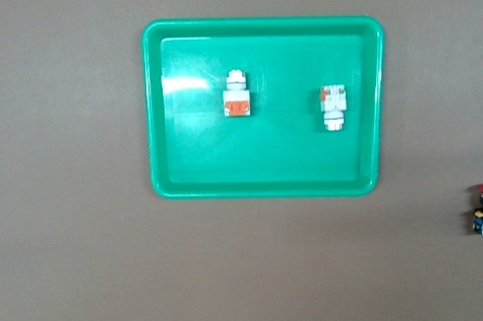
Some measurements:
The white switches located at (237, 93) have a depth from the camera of 55.0 cm.
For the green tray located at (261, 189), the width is 33.9 cm.
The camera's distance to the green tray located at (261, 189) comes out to 59.9 cm.
